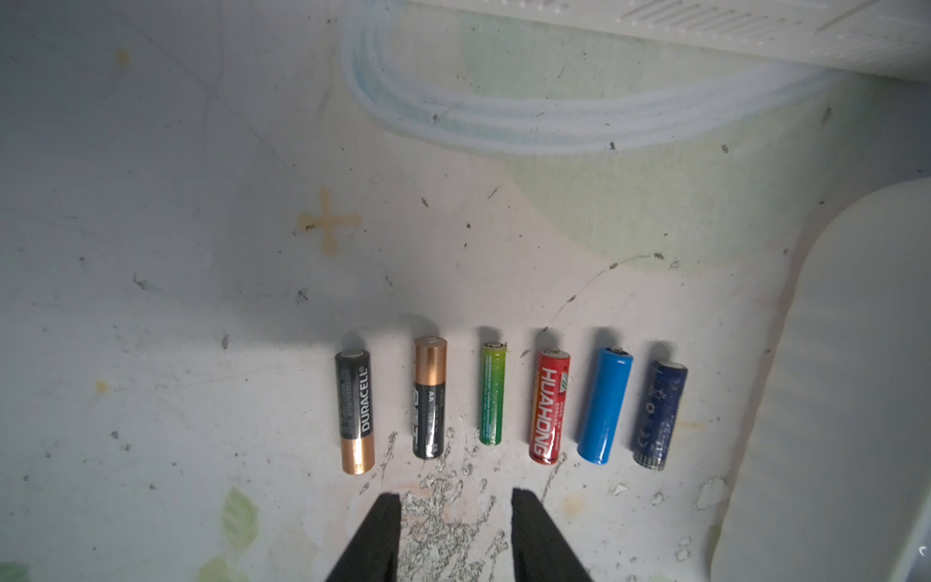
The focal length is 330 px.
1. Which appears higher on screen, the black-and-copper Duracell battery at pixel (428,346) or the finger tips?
The black-and-copper Duracell battery at pixel (428,346).
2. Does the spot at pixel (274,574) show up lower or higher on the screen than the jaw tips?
Lower.
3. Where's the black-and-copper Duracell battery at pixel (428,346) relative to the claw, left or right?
Left.
